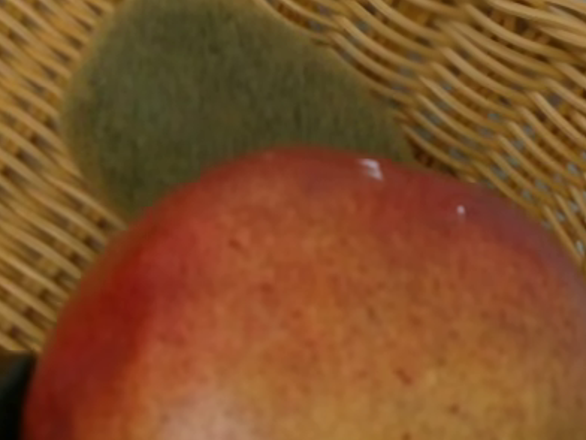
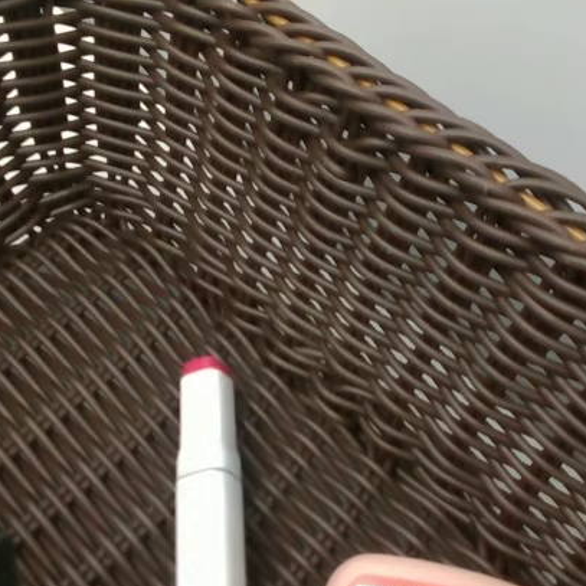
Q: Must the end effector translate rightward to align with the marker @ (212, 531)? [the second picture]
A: No
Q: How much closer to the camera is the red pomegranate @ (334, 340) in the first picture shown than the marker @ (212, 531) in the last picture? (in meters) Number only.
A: 0.135
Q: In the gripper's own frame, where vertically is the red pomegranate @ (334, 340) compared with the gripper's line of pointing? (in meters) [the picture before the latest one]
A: up 0.024
